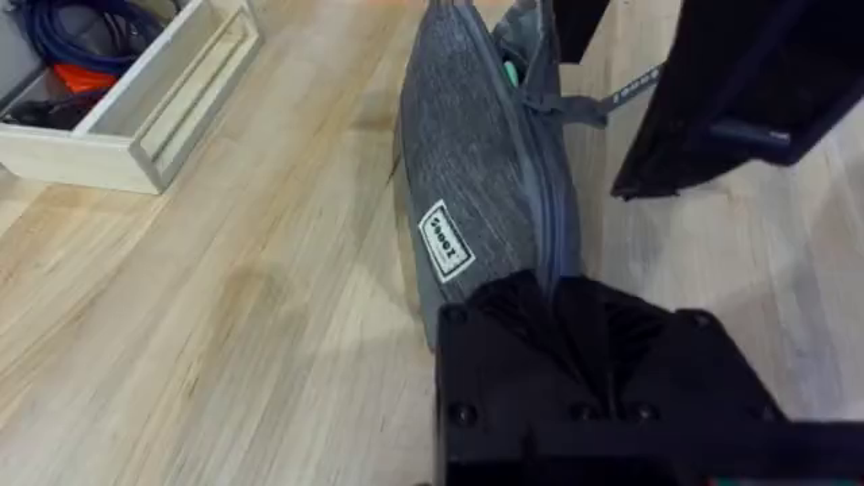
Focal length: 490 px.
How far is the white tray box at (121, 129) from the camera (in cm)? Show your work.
Physical size ~ 18.8 cm
Edges: (44, 180), (257, 43)
Size in pixels = sqrt((257 - 44)**2 + (180 - 43)**2) = 253 px
Distance from the camera = focal length * physical size / size in pixels = 490 * 18.8 / 253 = 36.4 cm
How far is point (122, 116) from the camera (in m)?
0.324
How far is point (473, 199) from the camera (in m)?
0.223
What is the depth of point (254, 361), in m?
0.252
